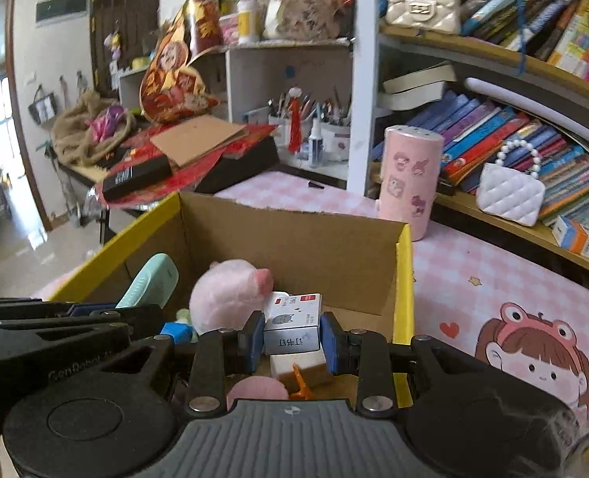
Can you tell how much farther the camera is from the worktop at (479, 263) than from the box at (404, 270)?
7.4 inches
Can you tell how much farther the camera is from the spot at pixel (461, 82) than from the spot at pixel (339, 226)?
6.9 inches
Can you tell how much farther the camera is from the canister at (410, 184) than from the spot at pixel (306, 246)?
4.1 inches
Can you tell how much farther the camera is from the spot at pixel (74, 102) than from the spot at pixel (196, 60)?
40.7 inches
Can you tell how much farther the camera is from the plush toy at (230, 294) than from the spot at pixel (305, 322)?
4.2 inches
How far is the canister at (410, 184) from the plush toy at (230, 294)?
11.6 inches
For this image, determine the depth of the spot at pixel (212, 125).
28.3 inches
